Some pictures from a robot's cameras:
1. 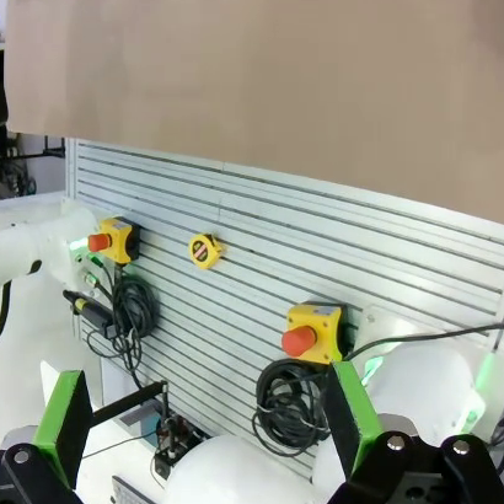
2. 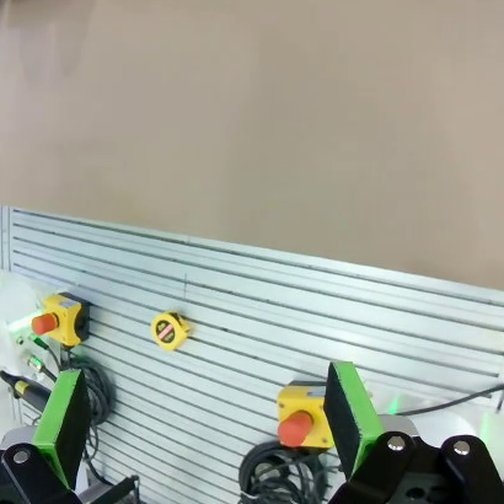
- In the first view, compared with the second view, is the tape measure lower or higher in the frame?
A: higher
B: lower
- A
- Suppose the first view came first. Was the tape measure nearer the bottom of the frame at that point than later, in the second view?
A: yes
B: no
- B
